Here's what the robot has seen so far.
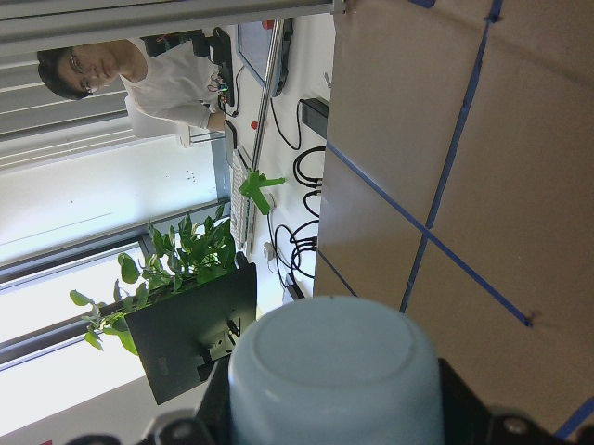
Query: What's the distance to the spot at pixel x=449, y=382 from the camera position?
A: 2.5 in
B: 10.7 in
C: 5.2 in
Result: C
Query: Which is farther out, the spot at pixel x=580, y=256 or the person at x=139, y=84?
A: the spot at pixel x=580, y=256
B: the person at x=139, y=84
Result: B
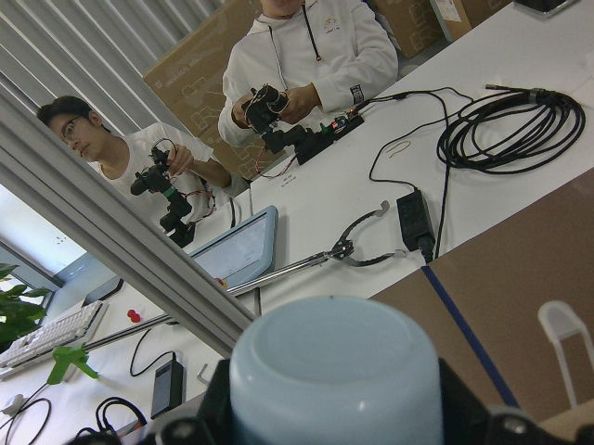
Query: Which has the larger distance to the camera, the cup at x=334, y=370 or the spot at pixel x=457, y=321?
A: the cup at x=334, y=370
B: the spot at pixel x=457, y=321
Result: B
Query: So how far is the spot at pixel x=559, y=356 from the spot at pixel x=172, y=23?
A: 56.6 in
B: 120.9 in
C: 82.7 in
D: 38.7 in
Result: B
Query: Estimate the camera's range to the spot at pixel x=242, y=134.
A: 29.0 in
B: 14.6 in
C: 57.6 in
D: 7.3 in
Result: C
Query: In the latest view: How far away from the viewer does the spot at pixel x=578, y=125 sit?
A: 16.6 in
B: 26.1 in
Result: B
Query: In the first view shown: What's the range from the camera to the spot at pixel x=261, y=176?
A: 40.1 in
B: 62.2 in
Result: A
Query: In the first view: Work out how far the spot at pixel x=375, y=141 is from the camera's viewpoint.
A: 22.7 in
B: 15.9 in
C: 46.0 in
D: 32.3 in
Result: A
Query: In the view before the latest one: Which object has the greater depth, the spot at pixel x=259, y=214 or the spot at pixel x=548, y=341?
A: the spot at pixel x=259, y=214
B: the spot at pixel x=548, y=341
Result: A
